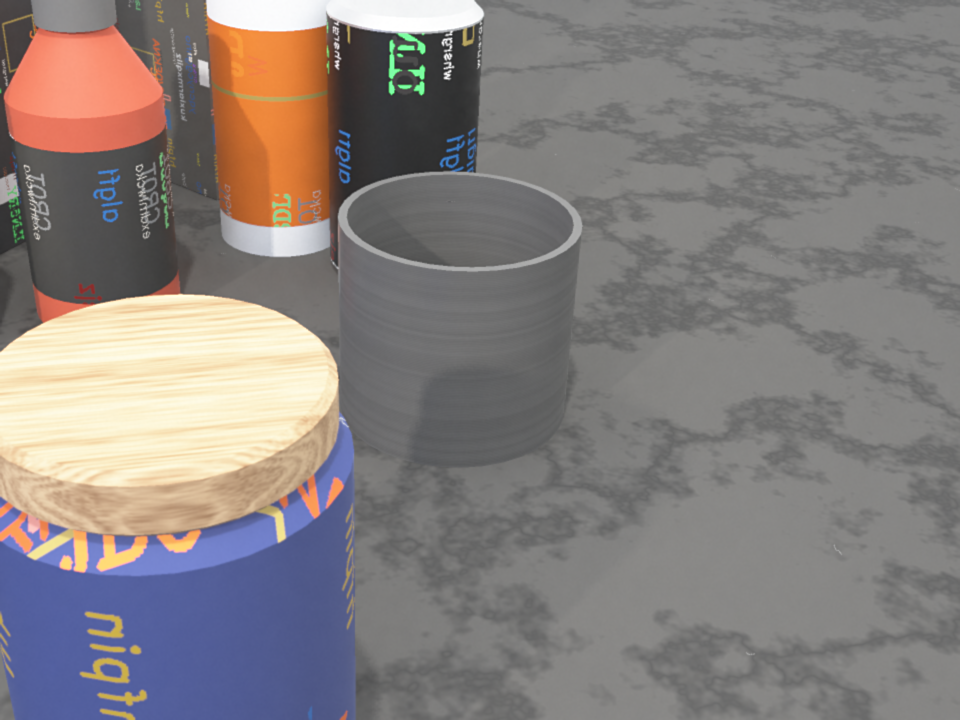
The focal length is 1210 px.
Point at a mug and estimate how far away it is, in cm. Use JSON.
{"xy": [456, 328], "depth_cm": 39.9}
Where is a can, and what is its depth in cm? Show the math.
Pixel: (400, 92)
Opposite edges: (328, 134), (477, 134)
Span in the image = 477 − 328 = 149 px
Actual span ≈ 6.4 cm
Depth = focal length × actual span / span in the image = 1210 × 6.4 / 149 = 52.0 cm
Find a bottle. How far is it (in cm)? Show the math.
Pixel: (90, 163)
Opposite edges: (14, 164), (166, 142)
Span in the image = √((166 − 14)² + (164 − 142)²) = 154 px
Actual span ≈ 5.8 cm
Depth = focal length × actual span / span in the image = 1210 × 5.8 / 154 = 45.6 cm
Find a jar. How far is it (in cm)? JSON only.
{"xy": [175, 517], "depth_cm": 22.1}
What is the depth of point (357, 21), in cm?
48.4
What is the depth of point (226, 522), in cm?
22.9
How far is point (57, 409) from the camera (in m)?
0.23
